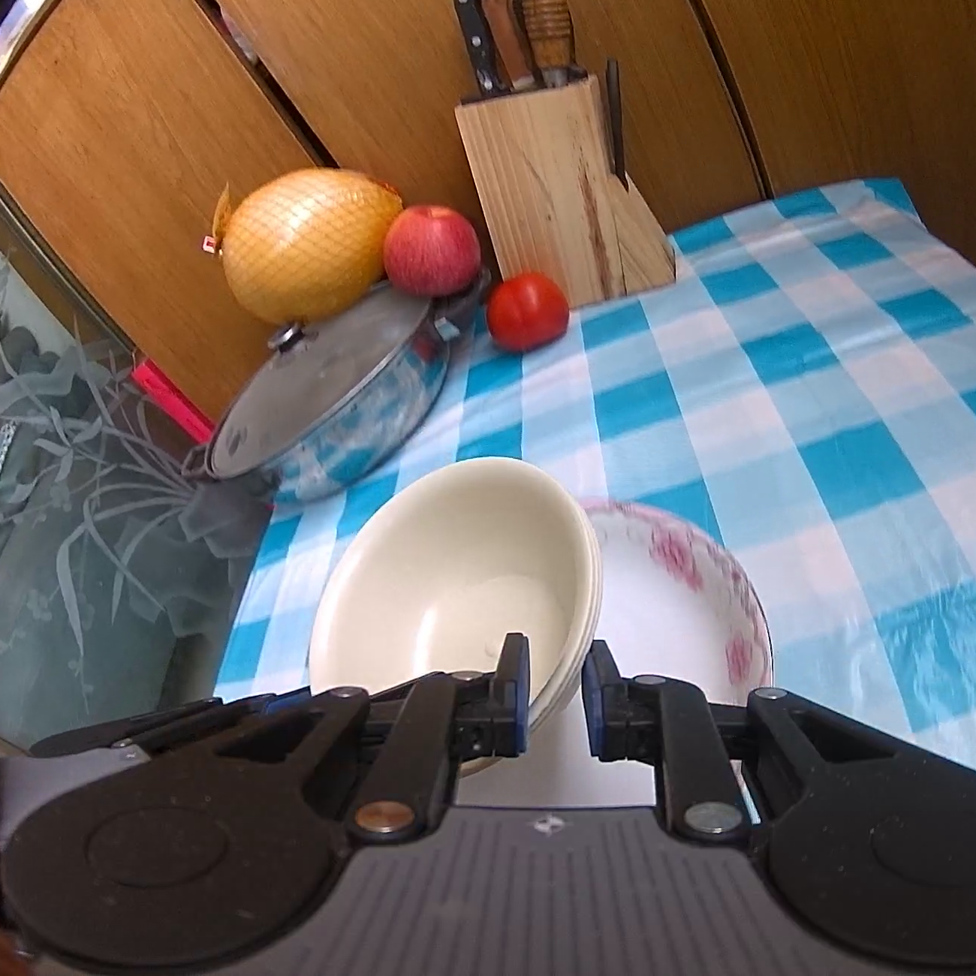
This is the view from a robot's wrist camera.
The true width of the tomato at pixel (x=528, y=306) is 6.8 cm.
